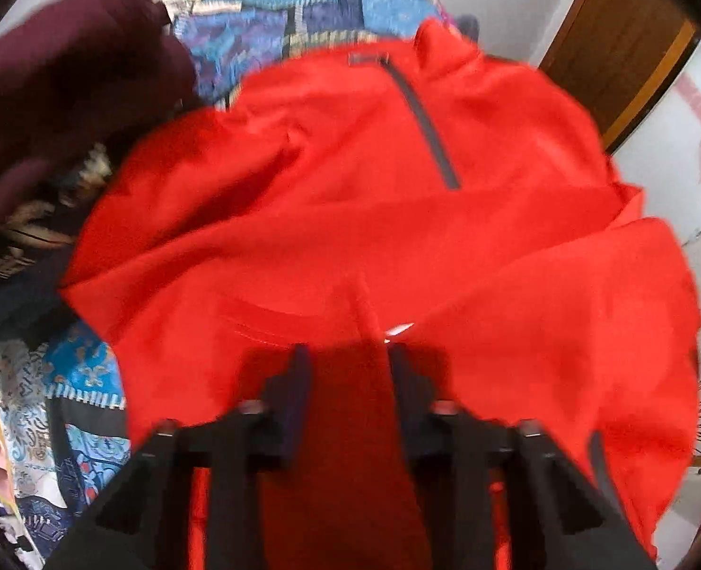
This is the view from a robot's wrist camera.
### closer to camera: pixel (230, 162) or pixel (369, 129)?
pixel (230, 162)

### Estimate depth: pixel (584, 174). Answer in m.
0.166

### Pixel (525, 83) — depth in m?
0.164

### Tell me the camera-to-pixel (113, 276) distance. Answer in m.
0.127

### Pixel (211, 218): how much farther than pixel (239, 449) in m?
0.091

